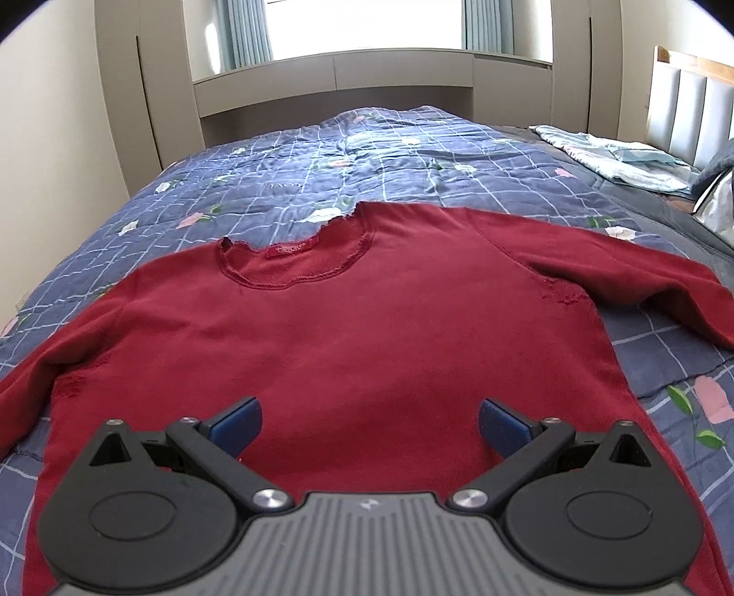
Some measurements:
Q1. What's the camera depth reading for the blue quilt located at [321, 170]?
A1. roughly 581 millimetres

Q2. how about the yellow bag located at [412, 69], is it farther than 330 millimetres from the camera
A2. not in the image

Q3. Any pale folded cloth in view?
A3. yep

